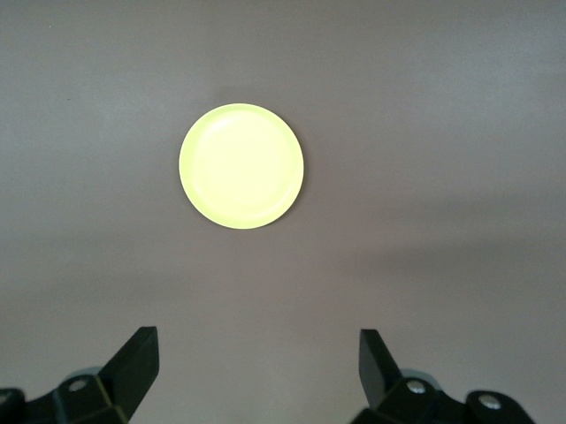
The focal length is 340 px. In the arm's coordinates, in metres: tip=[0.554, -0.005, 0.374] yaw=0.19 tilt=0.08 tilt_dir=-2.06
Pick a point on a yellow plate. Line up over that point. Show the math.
Yellow plate: pixel (240, 159)
Going straight down, the gripper lands at: (287, 209)
Offset right in the image ~ -0.069 m
Offset up in the image ~ 0.077 m
Image right, in the arm's axes = (cos(yaw), sin(yaw)) = (cos(0.19), sin(0.19)) = (0.982, 0.189)
Image up, in the arm's axes = (-sin(yaw), cos(yaw)) = (-0.189, 0.982)
Move = offset right * image right + offset up * image up = -0.069 * (0.982, 0.189) + 0.077 * (-0.189, 0.982) = (-0.082, 0.063) m
Goal = tip + move = (0.554, -0.005) + (-0.082, 0.063) = (0.472, 0.058) m
Distance to move = sqrt((-0.082)**2 + 0.063**2) = 0.103 m
Lined up already (within 0.02 m)? 0.103 >= 0.02, so no
